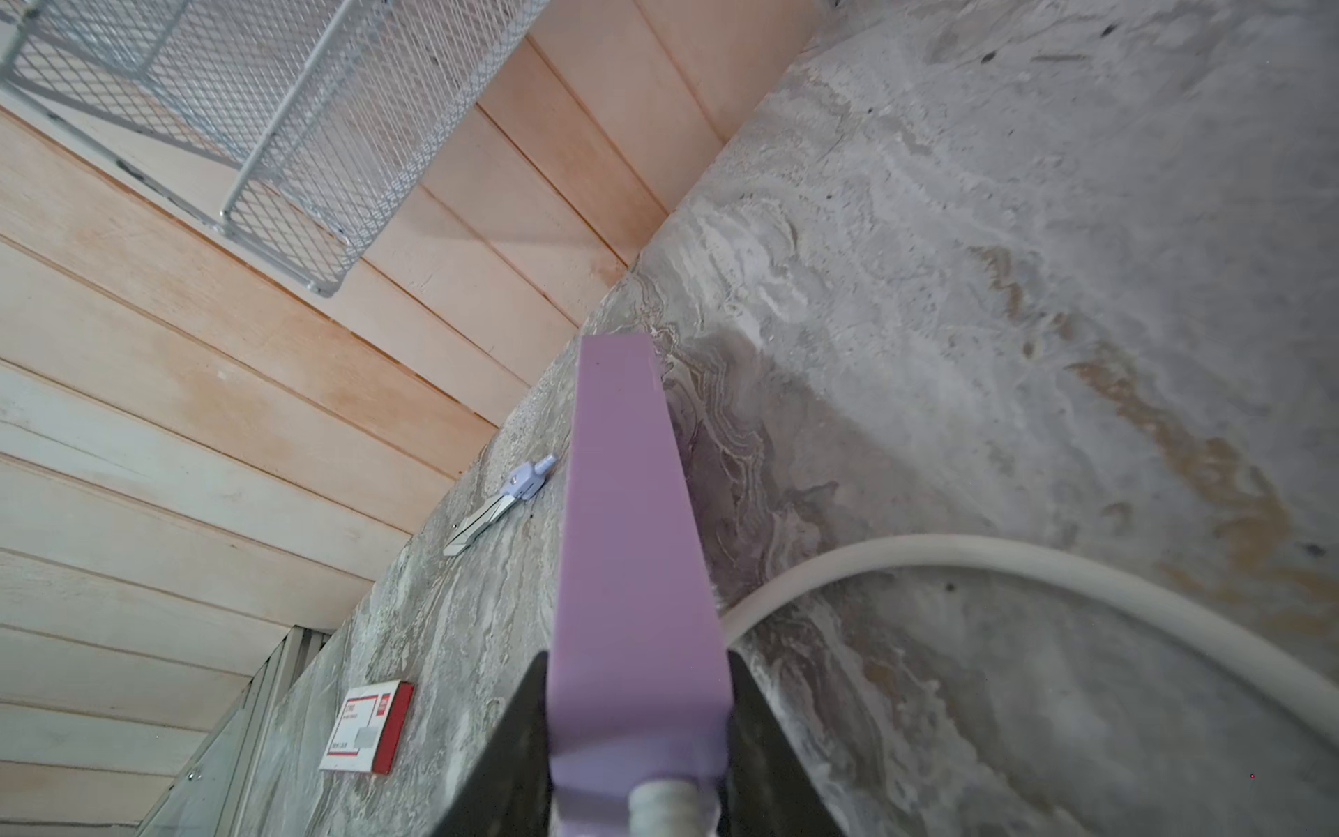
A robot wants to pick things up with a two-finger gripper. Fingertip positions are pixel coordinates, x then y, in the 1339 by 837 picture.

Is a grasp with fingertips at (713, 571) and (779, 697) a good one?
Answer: Yes

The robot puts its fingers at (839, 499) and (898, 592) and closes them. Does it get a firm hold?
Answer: No

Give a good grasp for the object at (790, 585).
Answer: [[774, 544], [817, 640]]

